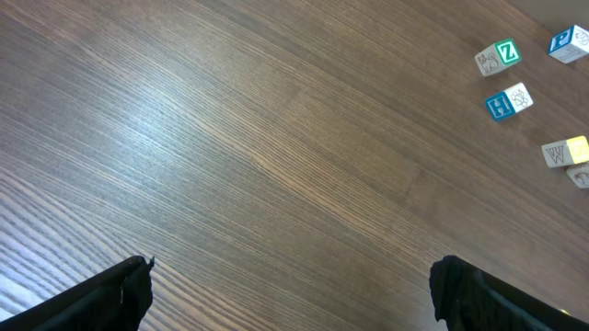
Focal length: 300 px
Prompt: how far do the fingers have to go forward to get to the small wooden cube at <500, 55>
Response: 30.7 centimeters.

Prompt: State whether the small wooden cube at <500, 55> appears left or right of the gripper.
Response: Right.

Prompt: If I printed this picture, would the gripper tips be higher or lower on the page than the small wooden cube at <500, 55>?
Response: Lower.

